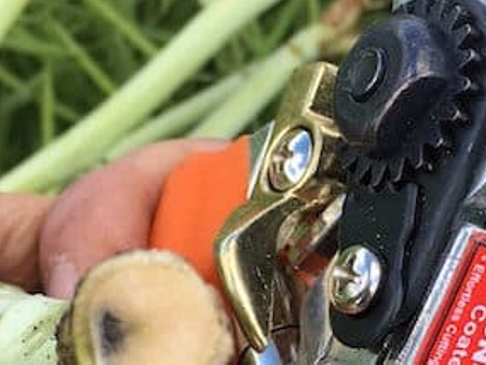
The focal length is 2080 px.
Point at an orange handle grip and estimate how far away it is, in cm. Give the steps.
Position in the image: (200, 205)
Opposite edges: (178, 253), (239, 139)
Span in the image = sqrt((239 - 178)**2 + (253 - 139)**2) = 129 px
True span ~ 2.1 cm
Distance = focal length * true span / span in the image = 2080 * 2.1 / 129 = 33.9 cm
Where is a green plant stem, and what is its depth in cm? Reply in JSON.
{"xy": [181, 55], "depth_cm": 43.4}
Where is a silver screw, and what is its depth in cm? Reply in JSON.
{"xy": [353, 280], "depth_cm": 29.1}
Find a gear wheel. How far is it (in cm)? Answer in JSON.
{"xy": [406, 89], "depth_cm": 28.6}
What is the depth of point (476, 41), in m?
0.289
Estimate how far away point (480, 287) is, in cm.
28.2
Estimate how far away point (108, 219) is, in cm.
35.7
